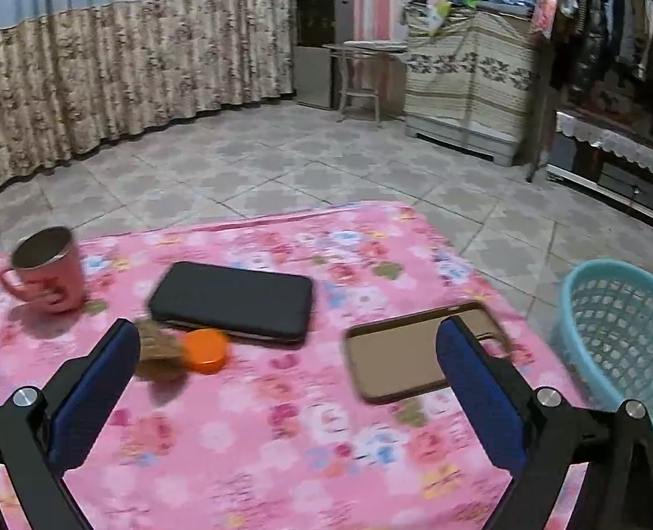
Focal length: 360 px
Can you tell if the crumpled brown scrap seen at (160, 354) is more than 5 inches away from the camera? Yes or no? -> yes
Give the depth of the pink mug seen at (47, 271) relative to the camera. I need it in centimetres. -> approximately 25.8 centimetres
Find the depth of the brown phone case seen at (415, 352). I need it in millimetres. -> approximately 297 millimetres
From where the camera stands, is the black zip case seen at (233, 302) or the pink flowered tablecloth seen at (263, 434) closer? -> the pink flowered tablecloth
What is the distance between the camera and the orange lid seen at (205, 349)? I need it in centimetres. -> approximately 28.0 centimetres
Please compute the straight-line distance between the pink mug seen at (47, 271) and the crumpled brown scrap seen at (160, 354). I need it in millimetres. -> approximately 146 millimetres
